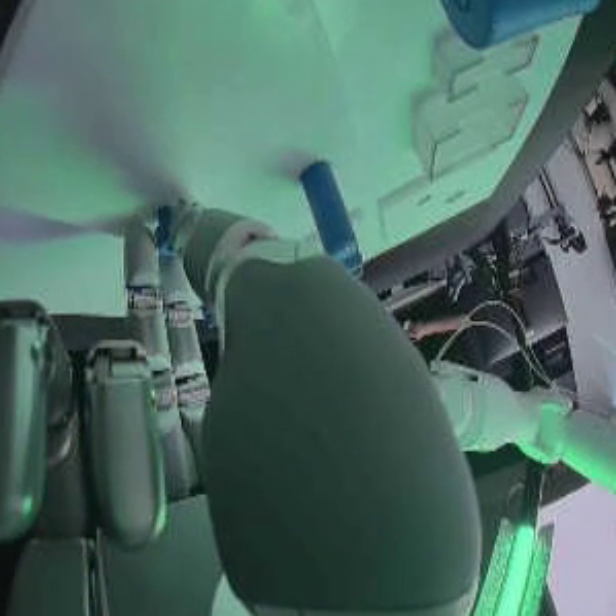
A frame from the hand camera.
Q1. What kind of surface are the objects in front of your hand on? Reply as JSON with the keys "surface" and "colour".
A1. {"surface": "smooth, flat surface", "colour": "pale, tinted green by the light"}

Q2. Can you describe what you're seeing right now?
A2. My jointed robot hand is reaching towards a pale surface with blue cylindrical objects on it, under greenish light, with cluttered equipment off to the right.

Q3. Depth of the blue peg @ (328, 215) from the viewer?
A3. roughly 13 centimeters

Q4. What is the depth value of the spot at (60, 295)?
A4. roughly 13 centimeters

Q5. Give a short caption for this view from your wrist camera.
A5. Robot hand reaching over a pale surface

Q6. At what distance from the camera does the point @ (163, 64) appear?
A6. roughly 7 centimeters

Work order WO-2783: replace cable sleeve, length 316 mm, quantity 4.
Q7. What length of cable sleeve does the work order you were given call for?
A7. The work order calls for a cable sleeve 316 mm long.

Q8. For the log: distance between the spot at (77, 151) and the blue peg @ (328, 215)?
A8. roughly 11 centimeters

